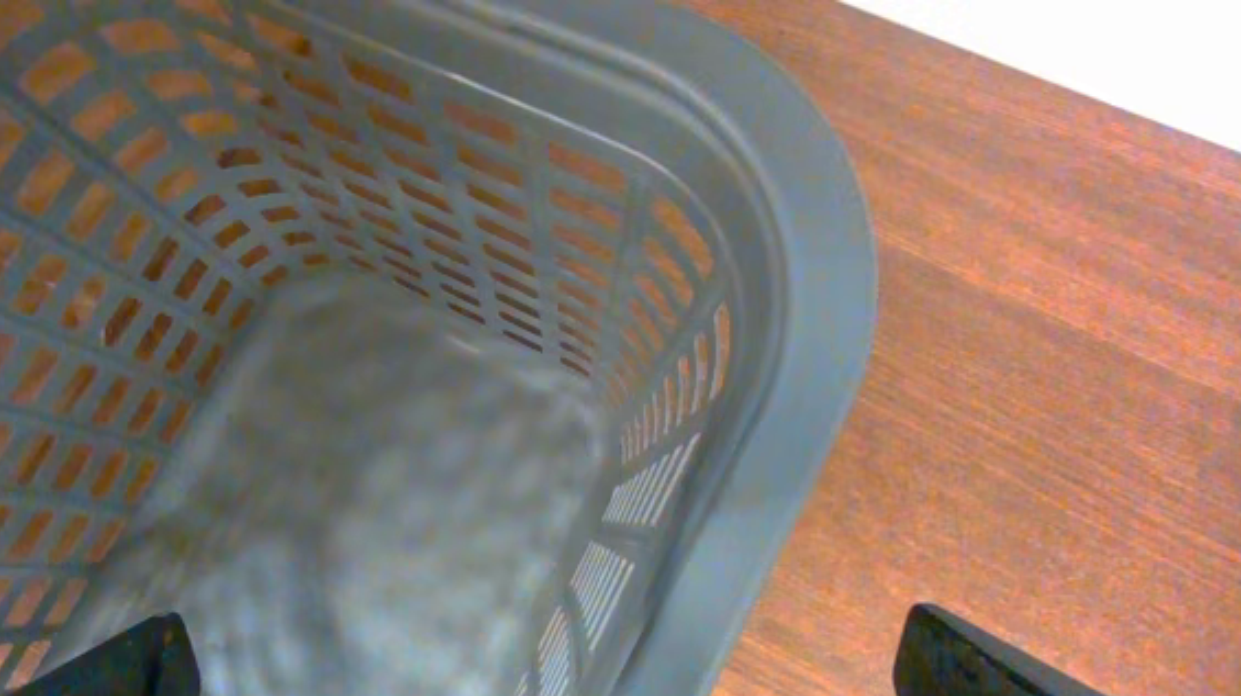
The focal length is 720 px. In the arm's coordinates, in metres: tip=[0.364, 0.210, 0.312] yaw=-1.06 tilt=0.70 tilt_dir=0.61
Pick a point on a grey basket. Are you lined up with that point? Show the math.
Grey basket: at (141, 161)
Where the gripper would land if lowered straight down: (598, 590)
Error right in the picture ≈ -0.190 m
Error up in the picture ≈ 0.179 m
Picture right, in the arm's axes = (cos(yaw), sin(yaw)) = (cos(-1.06), sin(-1.06)) = (0.489, -0.872)
Picture up, in the arm's axes = (-sin(yaw), cos(yaw)) = (0.872, 0.489)
Move = error right × picture right + error up × picture up = -0.190 × (0.489, -0.872) + 0.179 × (0.872, 0.489) = (0.063, 0.253) m
New position = tip + move = (0.364, 0.210) + (0.063, 0.253) = (0.427, 0.463) m
Distance to move = √(0.063² + 0.253²) = 0.261 m
Lined up (within 0.02 m)? 0.261 ≥ 0.02, so no
